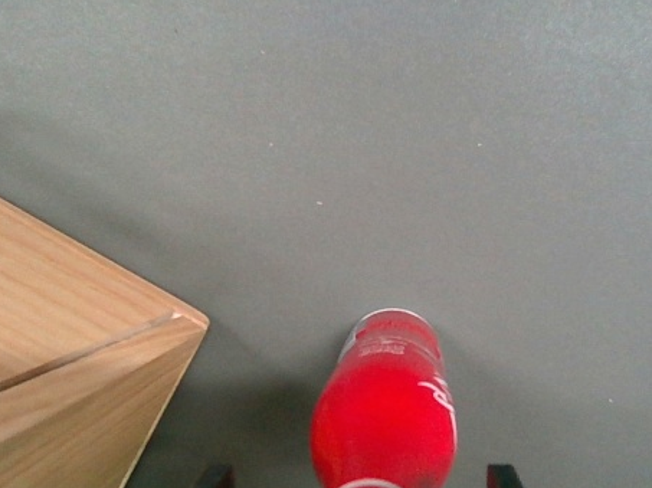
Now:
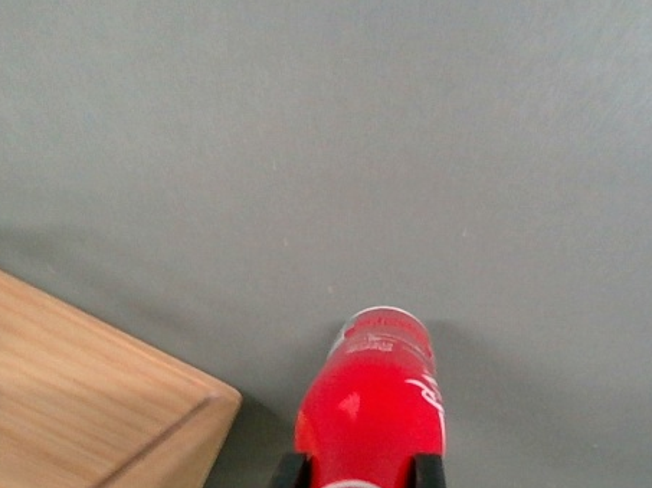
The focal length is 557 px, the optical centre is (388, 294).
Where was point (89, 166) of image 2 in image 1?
[42, 37]
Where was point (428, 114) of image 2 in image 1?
[444, 4]
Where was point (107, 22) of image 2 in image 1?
out of view
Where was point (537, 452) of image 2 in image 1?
[540, 405]
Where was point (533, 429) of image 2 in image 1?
[537, 379]
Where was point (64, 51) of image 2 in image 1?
out of view
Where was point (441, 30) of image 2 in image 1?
out of view
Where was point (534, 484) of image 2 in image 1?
[534, 441]
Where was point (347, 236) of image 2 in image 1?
[342, 142]
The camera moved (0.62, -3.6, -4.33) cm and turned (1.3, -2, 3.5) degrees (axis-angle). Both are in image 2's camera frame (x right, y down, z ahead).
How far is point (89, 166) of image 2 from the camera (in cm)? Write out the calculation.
In image 1: (42, 37)
Lens distortion: small
Without the rotation = (42, 37) rotated by (-1.3, 2, -3.5) degrees = (57, 78)
Shift in y = 78 - 166 = -88 px
Pixels from centre = 78 - 294 = -216 px
Depth = (focal length · move down - pixels from centre · move ahead) / shift = (557 · (-3.6) - (-216) · (-4.33)) / (-88) = (-2005.2 - 935.28) / (-88) = -2940.48 / (-88) = 33.4 cm
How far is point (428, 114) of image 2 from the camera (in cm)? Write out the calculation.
In image 1: (444, 4)
Lens distortion: small
Without the rotation = (444, 4) rotated by (-1.3, 2, -3.5) degrees = (446, 15)
Shift in y = 15 - 114 = -99 px
Pixels from centre = 15 - 294 = -279 px
Depth = (focal length · move down - pixels from centre · move ahead) / shift = (557 · (-3.6) - (-279) · (-4.33)) / (-99) = (-2005.2 - 1208.07) / (-99) = -3213.27 / (-99) = 32.5 cm
